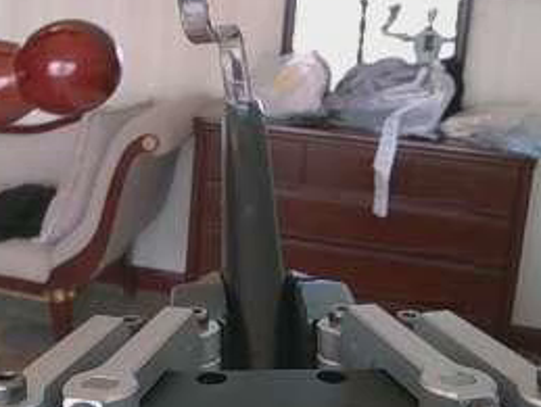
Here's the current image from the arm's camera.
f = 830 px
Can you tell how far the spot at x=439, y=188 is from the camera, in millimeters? 2877 millimeters.
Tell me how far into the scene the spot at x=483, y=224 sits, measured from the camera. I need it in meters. 2.891 meters.
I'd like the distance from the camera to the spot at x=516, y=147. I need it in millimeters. 2810 millimeters.
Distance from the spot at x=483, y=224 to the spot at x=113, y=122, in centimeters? 130.9 centimeters.
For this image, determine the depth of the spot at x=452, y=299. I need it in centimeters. 294.6 centimeters.
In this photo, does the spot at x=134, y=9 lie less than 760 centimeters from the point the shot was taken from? Yep.
